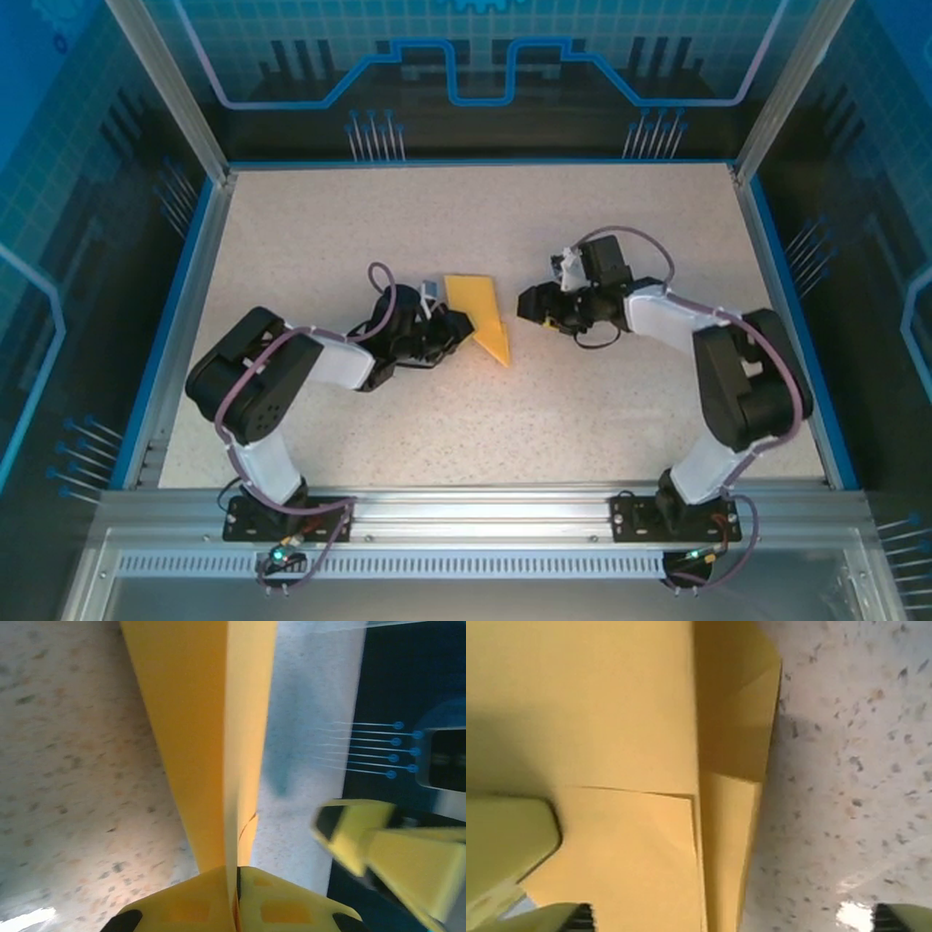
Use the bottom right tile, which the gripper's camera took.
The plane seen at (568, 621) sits 10.1 cm from the gripper's fingertips.
